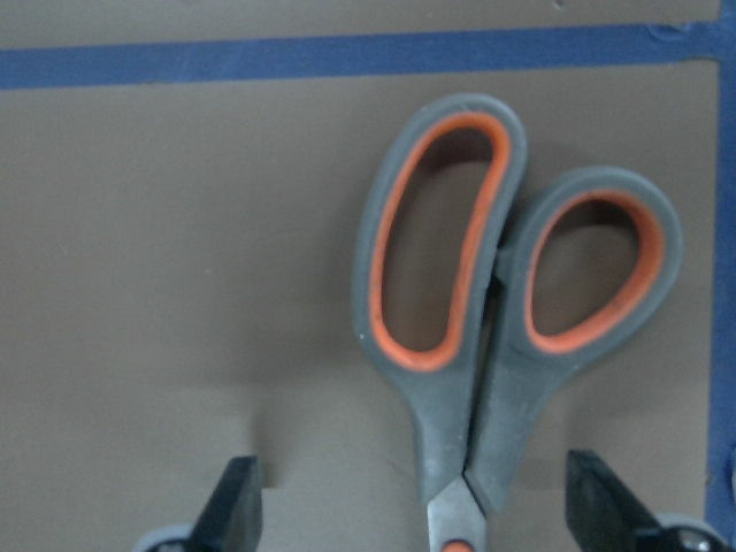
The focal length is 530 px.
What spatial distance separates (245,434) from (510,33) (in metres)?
0.128

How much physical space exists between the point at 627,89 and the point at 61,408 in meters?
0.175

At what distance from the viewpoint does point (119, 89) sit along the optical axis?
0.454 feet

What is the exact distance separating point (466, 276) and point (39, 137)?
0.117 metres

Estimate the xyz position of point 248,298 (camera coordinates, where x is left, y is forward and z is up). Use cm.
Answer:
(3.3, 14.5, -0.6)

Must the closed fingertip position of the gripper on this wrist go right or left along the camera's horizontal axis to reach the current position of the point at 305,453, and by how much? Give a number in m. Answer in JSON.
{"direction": "left", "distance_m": 0.030}

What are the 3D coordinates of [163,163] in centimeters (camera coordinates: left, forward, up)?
(5.4, 14.1, 3.0)

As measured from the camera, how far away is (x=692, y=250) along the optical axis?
14.2 centimetres

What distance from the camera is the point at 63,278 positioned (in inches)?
5.70

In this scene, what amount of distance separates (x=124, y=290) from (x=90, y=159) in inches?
1.41

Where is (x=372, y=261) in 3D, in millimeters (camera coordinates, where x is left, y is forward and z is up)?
(-1, 142, 4)

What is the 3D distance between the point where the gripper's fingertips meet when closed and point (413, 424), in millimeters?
24

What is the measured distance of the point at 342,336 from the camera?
5.74 inches

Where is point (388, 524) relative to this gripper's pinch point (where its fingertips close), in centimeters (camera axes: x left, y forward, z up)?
(0.7, -0.8, -1.3)

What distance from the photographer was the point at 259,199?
0.141 metres

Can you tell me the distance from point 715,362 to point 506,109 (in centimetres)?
8.9

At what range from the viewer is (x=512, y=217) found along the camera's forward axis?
0.141m

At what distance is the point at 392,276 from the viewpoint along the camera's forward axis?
14.4cm

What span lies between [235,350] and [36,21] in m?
0.099

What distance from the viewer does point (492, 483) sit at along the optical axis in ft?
0.475

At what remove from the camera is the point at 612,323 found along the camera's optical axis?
0.454 feet
